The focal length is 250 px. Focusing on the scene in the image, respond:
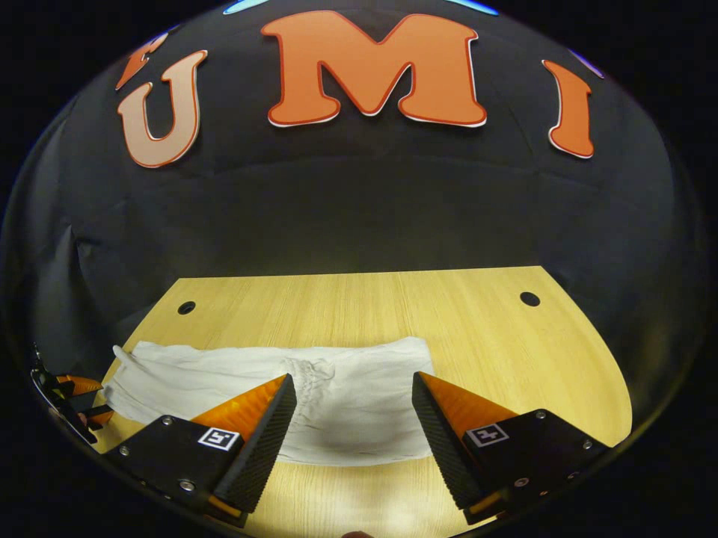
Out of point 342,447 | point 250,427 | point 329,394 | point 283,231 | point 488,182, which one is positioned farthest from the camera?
point 283,231

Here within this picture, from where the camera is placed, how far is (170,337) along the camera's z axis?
0.434 meters

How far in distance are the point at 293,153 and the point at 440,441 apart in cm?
47.1

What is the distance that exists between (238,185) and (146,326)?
0.523 m

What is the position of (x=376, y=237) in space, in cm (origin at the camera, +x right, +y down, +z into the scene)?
(4.0, -7.9, 53.4)

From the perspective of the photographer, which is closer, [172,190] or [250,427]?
[250,427]

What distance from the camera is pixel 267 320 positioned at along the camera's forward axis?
0.490 metres

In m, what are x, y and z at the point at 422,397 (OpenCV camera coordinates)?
(0.038, 0.085, 0.117)

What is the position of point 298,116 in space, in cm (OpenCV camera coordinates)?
(-9.8, -29.5, 31.9)

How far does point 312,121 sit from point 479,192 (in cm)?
35.7

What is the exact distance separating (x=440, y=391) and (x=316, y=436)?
22.9cm

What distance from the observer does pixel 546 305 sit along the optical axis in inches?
17.65

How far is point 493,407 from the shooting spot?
0.085 metres

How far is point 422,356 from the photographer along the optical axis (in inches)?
13.46

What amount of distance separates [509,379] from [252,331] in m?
0.515

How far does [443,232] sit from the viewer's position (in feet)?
1.682

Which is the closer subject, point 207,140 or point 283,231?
point 207,140

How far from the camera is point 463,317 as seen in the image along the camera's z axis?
0.461m

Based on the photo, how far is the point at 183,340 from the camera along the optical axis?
1.407 feet

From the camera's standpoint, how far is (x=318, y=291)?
0.571m

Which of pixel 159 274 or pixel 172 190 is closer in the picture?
pixel 172 190

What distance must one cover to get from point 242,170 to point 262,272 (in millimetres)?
329

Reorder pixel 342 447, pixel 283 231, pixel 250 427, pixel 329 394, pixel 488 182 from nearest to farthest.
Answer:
pixel 250 427 → pixel 342 447 → pixel 329 394 → pixel 488 182 → pixel 283 231
